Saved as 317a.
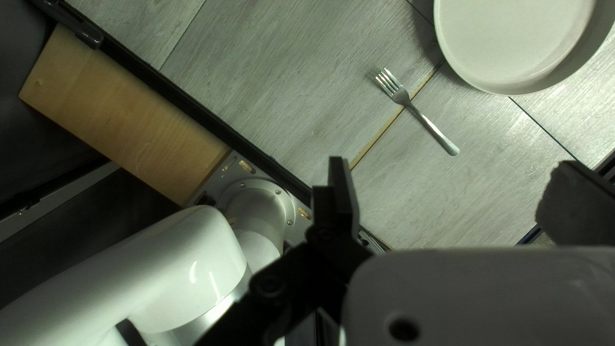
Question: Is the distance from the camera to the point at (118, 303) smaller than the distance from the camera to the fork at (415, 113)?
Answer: Yes.

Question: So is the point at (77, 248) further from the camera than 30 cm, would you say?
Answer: Yes.

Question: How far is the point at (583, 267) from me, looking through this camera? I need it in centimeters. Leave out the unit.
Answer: 7.5

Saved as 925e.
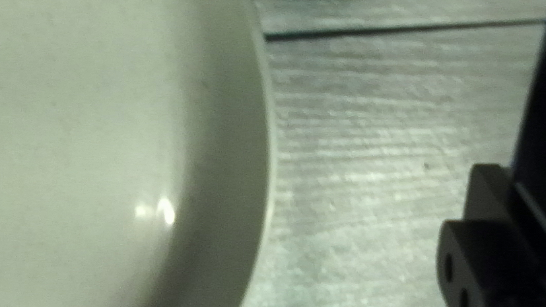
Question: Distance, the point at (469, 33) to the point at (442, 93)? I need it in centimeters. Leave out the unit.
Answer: 1.8

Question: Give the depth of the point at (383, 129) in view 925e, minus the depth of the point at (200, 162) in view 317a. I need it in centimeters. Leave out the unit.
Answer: -32.9

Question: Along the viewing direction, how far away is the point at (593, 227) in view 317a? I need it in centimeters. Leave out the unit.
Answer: 12.2

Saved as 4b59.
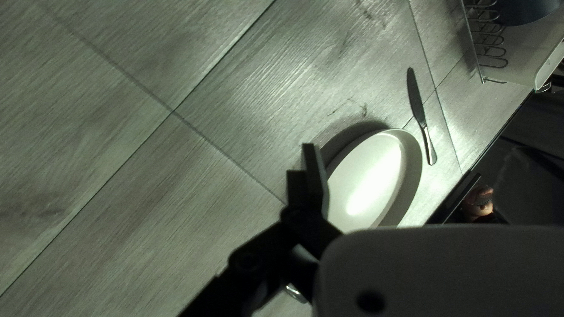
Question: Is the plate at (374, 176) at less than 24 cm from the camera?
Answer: No.

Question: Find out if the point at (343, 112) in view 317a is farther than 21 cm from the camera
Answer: Yes.

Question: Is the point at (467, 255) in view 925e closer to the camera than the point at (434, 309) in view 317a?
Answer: No.

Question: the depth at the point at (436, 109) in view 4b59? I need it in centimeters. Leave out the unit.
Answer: 57.2

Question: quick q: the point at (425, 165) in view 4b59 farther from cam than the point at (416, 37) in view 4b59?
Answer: Yes.

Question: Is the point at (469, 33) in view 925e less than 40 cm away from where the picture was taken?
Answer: Yes.

